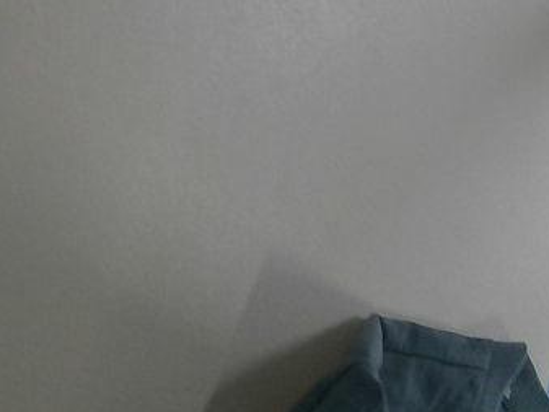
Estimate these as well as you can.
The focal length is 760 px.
For this image, is the camera closer to the surface at x=284, y=2 or not, when compared with the surface at x=484, y=233? True or false?
Answer: True
Which of the surface at x=520, y=12 or the surface at x=215, y=202 is the shorter distance from the camera?
Answer: surface at x=215, y=202
At what distance from the camera does the surface at x=2, y=30 appear? Give it in centimetres. Leave out the unit.
Answer: 22.8
